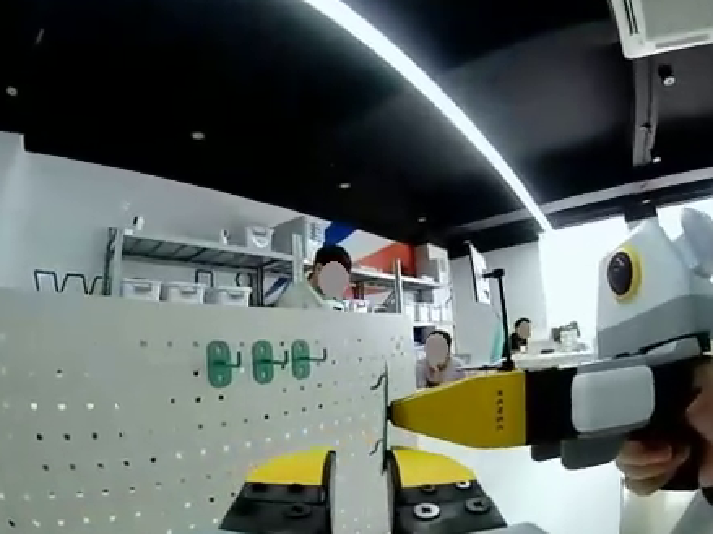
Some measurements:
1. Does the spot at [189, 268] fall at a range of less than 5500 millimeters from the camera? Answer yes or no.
yes
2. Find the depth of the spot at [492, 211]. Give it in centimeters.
469.8 centimeters
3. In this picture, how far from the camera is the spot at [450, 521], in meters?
0.057 meters
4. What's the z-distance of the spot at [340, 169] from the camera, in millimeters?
3273 millimeters
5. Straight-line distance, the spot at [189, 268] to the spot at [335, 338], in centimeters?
270.9 centimeters
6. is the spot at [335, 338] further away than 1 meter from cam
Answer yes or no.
no
